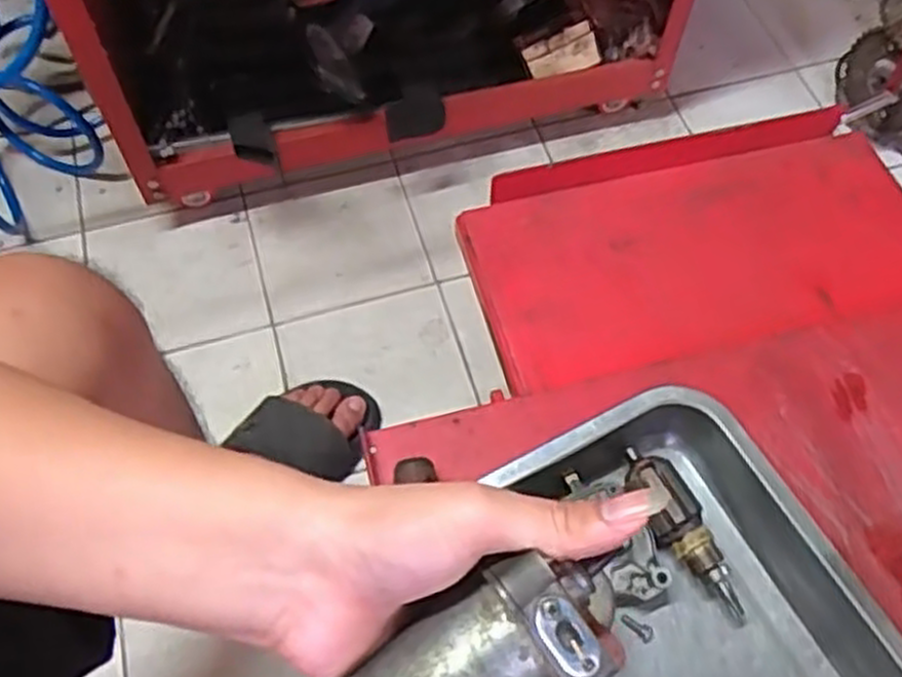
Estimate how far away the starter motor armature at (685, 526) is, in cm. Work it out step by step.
Opposite edges: (649, 456), (733, 622)
Actual size ≈ 11.4 cm
Size in pixels = √((733 − 649)² + (622 − 456)²) = 186 px
Focal length ≈ 820 px
Distance = focal length × actual size ÷ size in pixels = 820 × 11.4 ÷ 186 = 50.3 cm
